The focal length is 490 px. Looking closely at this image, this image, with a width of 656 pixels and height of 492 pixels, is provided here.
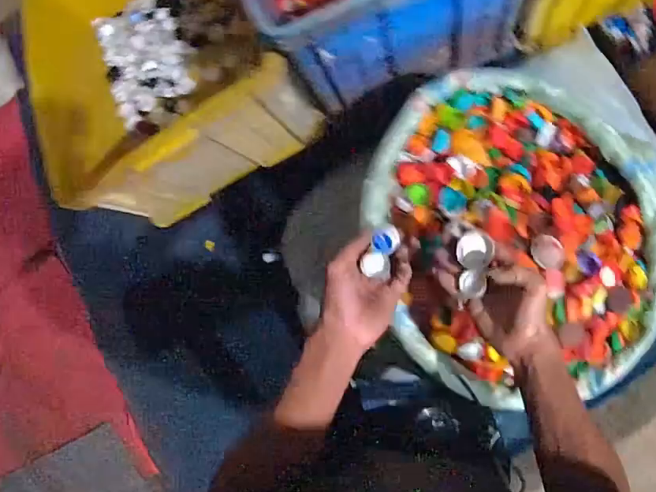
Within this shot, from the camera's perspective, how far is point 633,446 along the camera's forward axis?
3.713 ft

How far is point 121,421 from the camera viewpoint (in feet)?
4.95

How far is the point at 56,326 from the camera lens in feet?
5.15

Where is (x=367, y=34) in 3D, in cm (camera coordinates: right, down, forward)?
(5.3, -28.7, 61.4)

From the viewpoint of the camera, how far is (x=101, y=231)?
1518mm

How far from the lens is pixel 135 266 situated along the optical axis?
4.893ft

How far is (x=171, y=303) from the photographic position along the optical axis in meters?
1.49

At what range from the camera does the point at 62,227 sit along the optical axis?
156.9 cm

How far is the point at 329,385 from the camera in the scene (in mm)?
455

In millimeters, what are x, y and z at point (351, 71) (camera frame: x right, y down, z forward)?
(34, -259, 689)

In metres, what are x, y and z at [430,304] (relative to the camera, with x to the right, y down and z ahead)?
(0.134, 0.076, 0.622)

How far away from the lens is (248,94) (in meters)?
0.68
